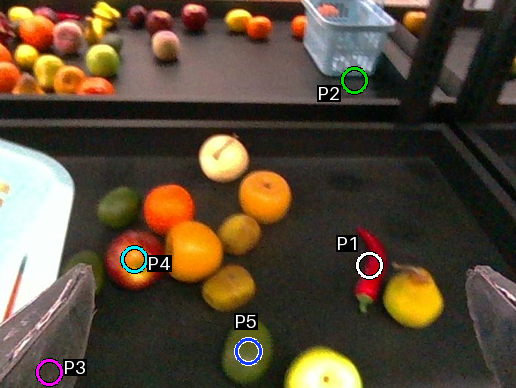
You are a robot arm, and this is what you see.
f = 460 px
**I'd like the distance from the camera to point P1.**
~705 millimetres

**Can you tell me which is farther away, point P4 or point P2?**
Point P2

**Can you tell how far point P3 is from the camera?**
~79 millimetres

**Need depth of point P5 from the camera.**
~544 millimetres

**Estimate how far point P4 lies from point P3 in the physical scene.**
~562 millimetres

